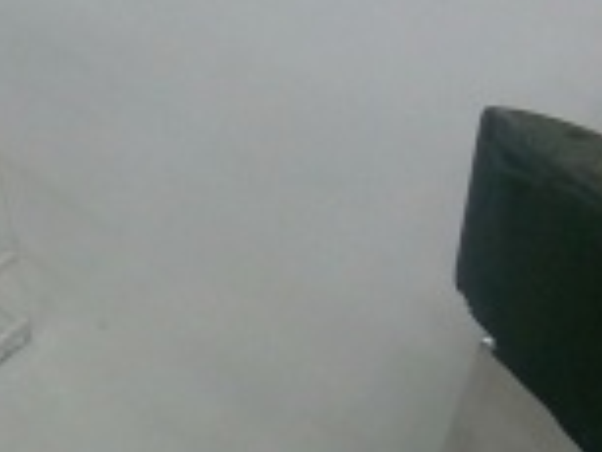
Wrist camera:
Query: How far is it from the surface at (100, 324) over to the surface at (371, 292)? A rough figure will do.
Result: Looks like 8 cm.
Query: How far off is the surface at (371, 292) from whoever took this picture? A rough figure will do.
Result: 25 cm.
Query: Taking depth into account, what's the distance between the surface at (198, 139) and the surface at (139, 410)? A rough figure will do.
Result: The distance is about 11 cm.
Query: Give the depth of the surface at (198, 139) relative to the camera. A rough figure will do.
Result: I'd say 29 cm.
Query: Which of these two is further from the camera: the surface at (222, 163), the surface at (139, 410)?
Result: Probably the surface at (222, 163).
